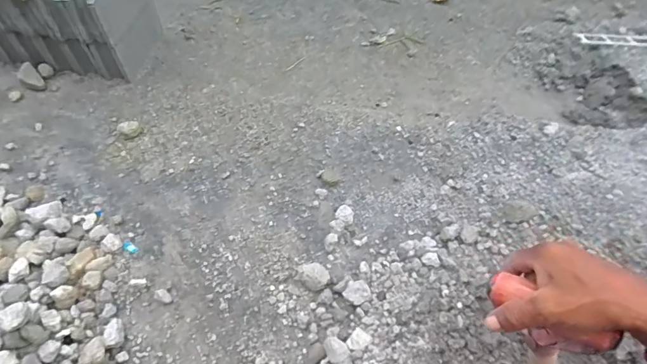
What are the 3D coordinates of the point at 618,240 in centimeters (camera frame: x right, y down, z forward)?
(90.8, 17.9, 125.1)

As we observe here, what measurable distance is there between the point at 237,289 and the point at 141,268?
1.121ft

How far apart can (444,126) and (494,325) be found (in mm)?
1382

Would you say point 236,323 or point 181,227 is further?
point 181,227

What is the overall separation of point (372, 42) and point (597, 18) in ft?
3.645

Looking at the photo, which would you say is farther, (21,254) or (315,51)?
(315,51)

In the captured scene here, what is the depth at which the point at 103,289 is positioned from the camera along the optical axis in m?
1.315

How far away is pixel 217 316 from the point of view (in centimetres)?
130.6

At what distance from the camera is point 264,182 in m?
1.585

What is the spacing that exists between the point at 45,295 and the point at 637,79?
2306 mm

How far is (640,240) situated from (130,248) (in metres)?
1.648

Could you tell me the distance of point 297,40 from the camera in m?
2.098

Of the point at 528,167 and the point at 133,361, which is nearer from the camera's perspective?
the point at 133,361

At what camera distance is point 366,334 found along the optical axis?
1.250m

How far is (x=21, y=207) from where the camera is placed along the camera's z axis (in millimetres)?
1474

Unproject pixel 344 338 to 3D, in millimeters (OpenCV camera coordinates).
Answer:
(63, 477, 1236)

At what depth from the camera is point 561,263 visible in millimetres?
363

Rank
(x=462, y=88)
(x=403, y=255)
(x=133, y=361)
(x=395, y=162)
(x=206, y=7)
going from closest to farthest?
(x=133, y=361) < (x=403, y=255) < (x=395, y=162) < (x=462, y=88) < (x=206, y=7)

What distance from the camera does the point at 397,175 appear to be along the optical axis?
161.6 centimetres

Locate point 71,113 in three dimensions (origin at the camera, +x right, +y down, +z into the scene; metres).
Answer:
(-1.128, -0.305, 1.819)

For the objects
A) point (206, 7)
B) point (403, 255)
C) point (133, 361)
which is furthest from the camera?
point (206, 7)

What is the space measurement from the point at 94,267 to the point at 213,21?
1.424m

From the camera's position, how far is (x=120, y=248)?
1.416 metres
